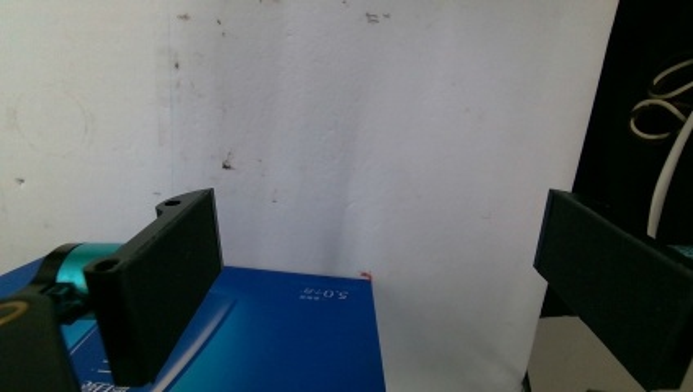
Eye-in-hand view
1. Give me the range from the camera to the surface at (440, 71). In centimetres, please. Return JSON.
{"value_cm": 24.6}
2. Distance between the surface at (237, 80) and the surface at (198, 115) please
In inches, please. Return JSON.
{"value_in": 1.5}
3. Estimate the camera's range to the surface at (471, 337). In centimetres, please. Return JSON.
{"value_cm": 29.5}
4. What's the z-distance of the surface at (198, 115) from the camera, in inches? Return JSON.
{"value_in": 9.9}
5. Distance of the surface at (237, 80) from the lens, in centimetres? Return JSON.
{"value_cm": 24.7}
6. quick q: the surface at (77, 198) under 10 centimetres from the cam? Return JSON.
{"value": false}
